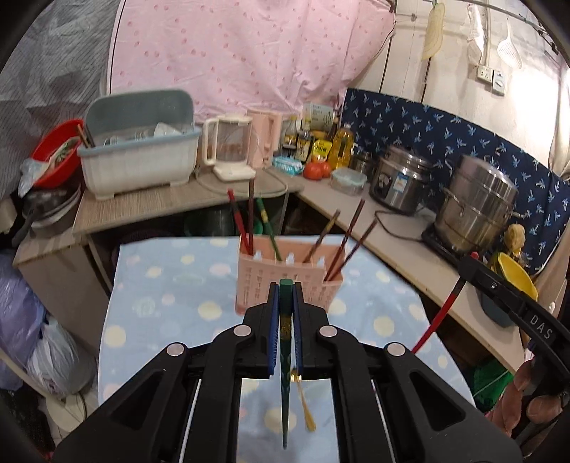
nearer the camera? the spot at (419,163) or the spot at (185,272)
The spot at (185,272).
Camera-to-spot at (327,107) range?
About 118.7 centimetres.
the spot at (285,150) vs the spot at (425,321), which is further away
The spot at (285,150).
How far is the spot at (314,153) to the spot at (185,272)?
About 89.9 centimetres.
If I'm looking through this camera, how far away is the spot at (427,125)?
About 83.1 centimetres.
